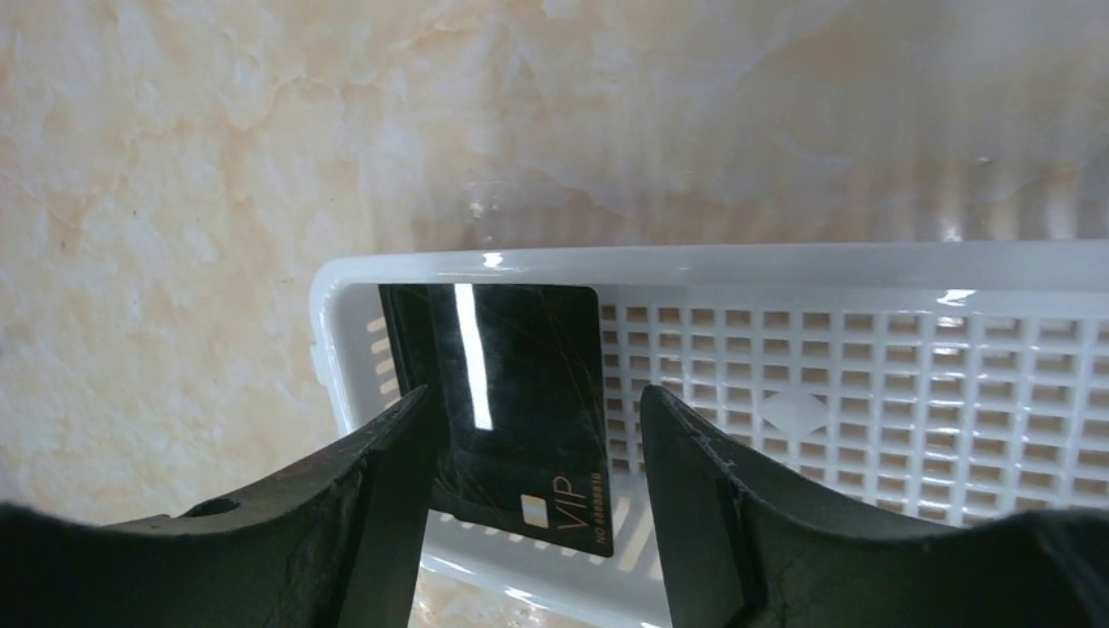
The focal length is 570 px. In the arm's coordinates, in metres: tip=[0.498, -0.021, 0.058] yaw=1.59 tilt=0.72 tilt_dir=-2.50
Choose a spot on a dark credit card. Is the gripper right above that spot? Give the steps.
Dark credit card: at (491, 340)
Where the gripper would land: (553, 384)
Offset right in the picture ~ -0.019 m
Offset up in the picture ~ 0.011 m
Picture right, in the arm's axes = (cos(yaw), sin(yaw)) = (cos(1.59), sin(1.59)) = (-0.019, 1.000)
Picture up, in the arm's axes = (-sin(yaw), cos(yaw)) = (-1.000, -0.019)
Move = offset right * picture right + offset up * picture up = -0.019 * (-0.019, 1.000) + 0.011 * (-1.000, -0.019) = (-0.011, -0.019) m
Goal = tip + move = (0.498, -0.021) + (-0.011, -0.019) = (0.487, -0.040) m
Length of the move = sqrt((-0.011)**2 + (-0.019)**2) = 0.022 m
Lined up (within 0.02 m)? 0.022 >= 0.02, so no
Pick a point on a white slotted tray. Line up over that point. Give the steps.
White slotted tray: at (899, 363)
Where the gripper would land: (553, 384)
Offset right in the picture ~ 0.082 m
Offset up in the picture ~ 0.013 m
Picture right, in the arm's axes = (cos(yaw), sin(yaw)) = (cos(1.59), sin(1.59)) = (-0.019, 1.000)
Picture up, in the arm's axes = (-sin(yaw), cos(yaw)) = (-1.000, -0.019)
Move = offset right * picture right + offset up * picture up = 0.082 * (-0.019, 1.000) + 0.013 * (-1.000, -0.019) = (-0.015, 0.082) m
Goal = tip + move = (0.498, -0.021) + (-0.015, 0.082) = (0.483, 0.061) m
Length of the move = sqrt((-0.015)**2 + 0.082**2) = 0.083 m
Lined up before the move (within 0.02 m)? 0.083 >= 0.02, so no
